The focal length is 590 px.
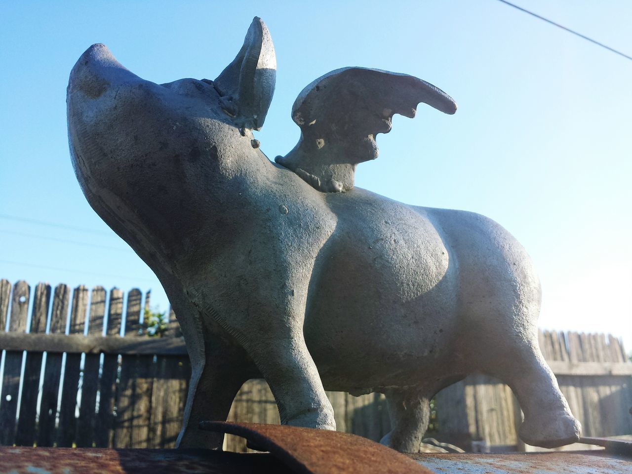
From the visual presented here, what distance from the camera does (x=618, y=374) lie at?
6.13 metres

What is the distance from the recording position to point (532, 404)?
6.85 feet

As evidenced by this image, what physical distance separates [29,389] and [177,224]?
319 cm

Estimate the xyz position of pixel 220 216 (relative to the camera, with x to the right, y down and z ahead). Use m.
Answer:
(-0.28, -0.06, 1.76)

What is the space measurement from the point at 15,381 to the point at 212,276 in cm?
319

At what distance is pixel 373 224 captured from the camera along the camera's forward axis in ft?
6.52

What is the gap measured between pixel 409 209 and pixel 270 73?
0.71 meters

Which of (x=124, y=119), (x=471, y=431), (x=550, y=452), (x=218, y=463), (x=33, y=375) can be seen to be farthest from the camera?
(x=471, y=431)

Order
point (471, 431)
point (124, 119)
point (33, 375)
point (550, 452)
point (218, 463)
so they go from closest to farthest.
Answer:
point (218, 463) → point (124, 119) → point (550, 452) → point (33, 375) → point (471, 431)

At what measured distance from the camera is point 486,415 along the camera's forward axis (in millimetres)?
5328

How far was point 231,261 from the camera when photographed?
69.0 inches

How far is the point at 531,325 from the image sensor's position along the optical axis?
85.6 inches

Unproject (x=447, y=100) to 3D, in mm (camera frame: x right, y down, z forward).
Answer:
(452, -471, 2021)

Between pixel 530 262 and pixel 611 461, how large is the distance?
0.74m

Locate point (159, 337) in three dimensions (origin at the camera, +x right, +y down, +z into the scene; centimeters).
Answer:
(-126, 81, 473)

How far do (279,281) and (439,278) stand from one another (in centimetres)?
62

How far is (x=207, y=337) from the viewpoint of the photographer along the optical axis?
1889 mm

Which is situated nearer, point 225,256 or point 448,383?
point 225,256

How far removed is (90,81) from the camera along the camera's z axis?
1813mm

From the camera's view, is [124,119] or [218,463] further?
[124,119]

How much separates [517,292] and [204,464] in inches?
55.0

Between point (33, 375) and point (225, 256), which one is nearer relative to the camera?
point (225, 256)

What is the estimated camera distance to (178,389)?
456 centimetres
